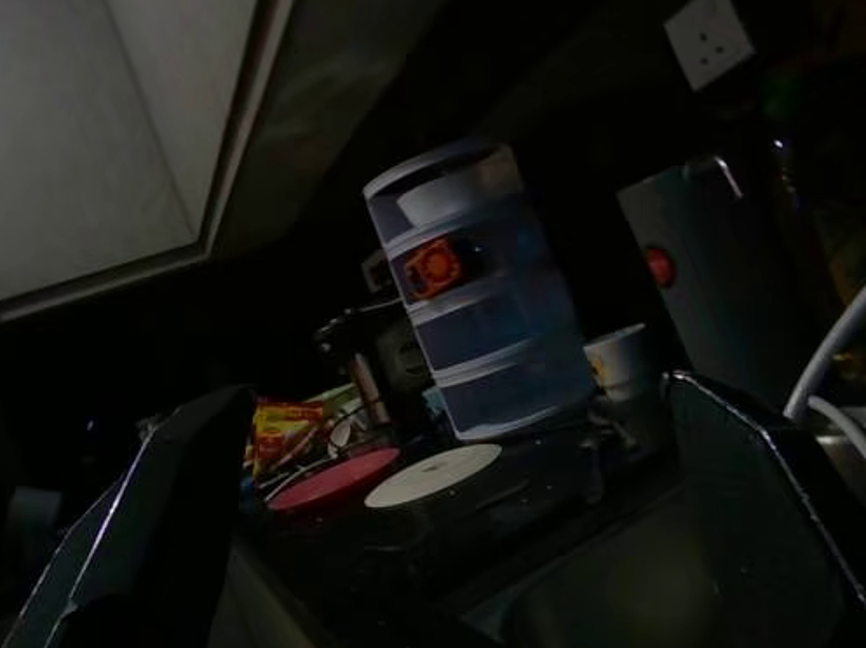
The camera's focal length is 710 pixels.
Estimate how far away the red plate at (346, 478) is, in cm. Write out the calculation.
True size ≈ 19.6 cm
Edge pixels: (272, 508), (396, 459)
Size in pixels = √((396 − 272)² + (508 − 459)²) = 133 px
Depth = focal length × true size ÷ size in pixels = 710 × 19.6 ÷ 133 = 104.6 cm
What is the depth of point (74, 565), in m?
0.066
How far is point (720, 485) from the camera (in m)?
0.092
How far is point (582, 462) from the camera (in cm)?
72.9
